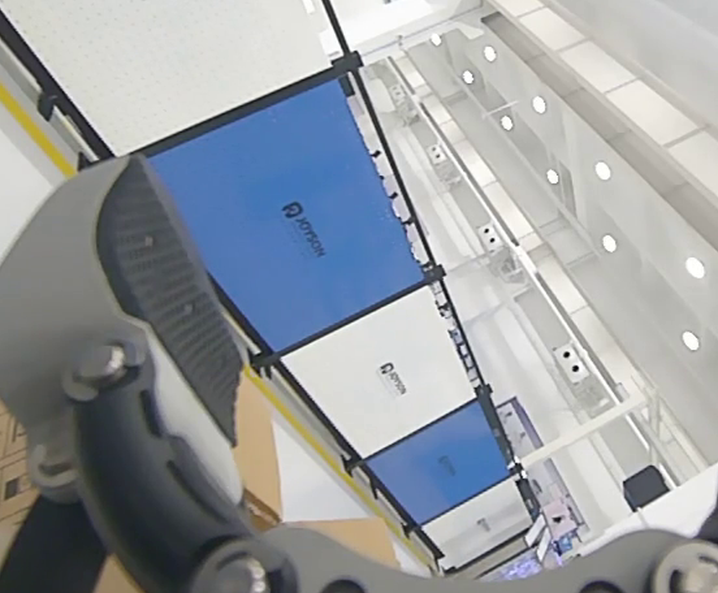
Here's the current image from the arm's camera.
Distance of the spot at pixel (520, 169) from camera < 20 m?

yep

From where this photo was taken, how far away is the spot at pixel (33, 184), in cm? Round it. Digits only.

216

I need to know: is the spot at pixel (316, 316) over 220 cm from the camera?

yep

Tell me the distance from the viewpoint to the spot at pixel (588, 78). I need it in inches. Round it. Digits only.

252

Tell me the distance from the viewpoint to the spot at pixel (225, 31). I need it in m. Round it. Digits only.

2.33

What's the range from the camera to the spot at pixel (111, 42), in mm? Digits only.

2270

